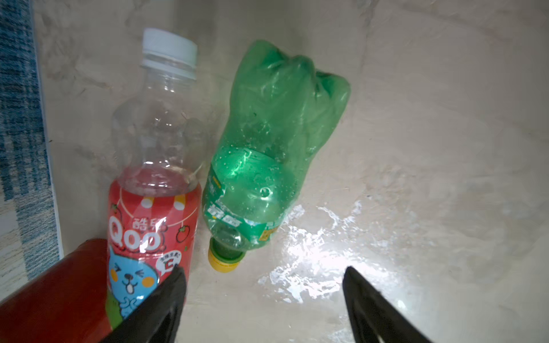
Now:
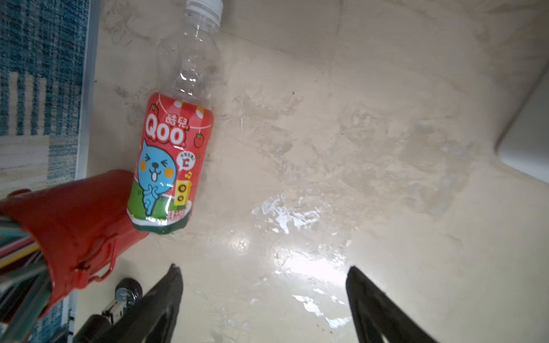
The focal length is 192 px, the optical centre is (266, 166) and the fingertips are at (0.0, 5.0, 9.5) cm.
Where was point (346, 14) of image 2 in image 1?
[375, 40]
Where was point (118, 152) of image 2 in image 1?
[94, 221]
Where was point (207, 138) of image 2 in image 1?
[194, 222]
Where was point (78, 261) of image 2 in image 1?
out of view
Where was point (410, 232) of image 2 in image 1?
[452, 303]
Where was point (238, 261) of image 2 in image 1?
[245, 330]
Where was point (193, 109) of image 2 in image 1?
[170, 202]
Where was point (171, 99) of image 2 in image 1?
[136, 196]
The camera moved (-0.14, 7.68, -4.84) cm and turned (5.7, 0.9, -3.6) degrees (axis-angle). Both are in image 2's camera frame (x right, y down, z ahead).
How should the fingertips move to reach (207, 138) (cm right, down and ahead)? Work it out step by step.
In image 1: (194, 222)
Lens distortion: small
Without the rotation = (194, 222) rotated by (-5.7, -0.9, 3.6) degrees = (184, 239)
Shift in y = 239 - 138 = 101 px
Pixels from centre = 239 - 166 = 73 px
Depth = (focal length × move down - pixels from centre × move ahead) / shift = (192 × 7.68 - 73 × (-4.84)) / 101 = (1474.56 - (-353.32)) / 101 = 1827.88 / 101 = 18.1 cm
Right of the camera = (x - centre x) × depth / focal length = (207 - 266) × 18.1 / 192 = -5.6 cm
Down from the camera = (y - centre y) × depth / focal length = (138 - 166) × 18.1 / 192 = -2.6 cm
From the fingertips = (right, down, depth) - fingertips = (-5.6, -2.6, 18.1) - (0.0, 5.0, 9.5) = (-5.6, -7.6, 8.6) cm
If I closed now, would that point be between the fingertips? no
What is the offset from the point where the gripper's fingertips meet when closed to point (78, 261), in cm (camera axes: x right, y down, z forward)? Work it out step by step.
In image 1: out of view, so can't triangulate
Depth by eye ≈ 14.8 cm
Right of the camera ≈ -14.5 cm
Down from the camera ≈ 6.9 cm
From the fingertips = (right, down, depth) - fingertips = (-14.5, 6.9, 14.8) - (0.0, 5.0, 9.5) = (-14.5, 1.9, 5.3) cm
If I closed now, would that point be between the fingertips? no
